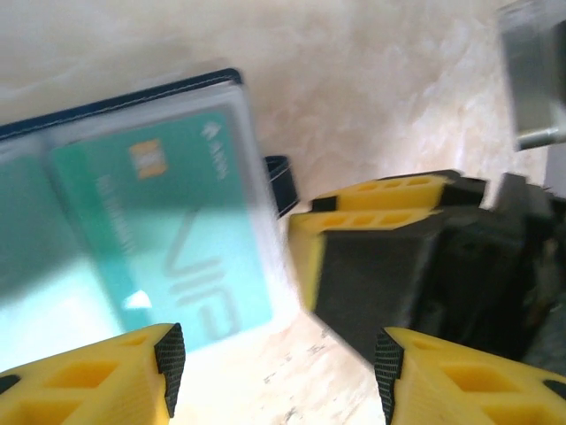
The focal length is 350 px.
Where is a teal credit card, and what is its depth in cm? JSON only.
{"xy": [154, 194], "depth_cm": 11.4}
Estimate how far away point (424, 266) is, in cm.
10.6
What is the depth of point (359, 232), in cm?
11.6
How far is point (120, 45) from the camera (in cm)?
11.8
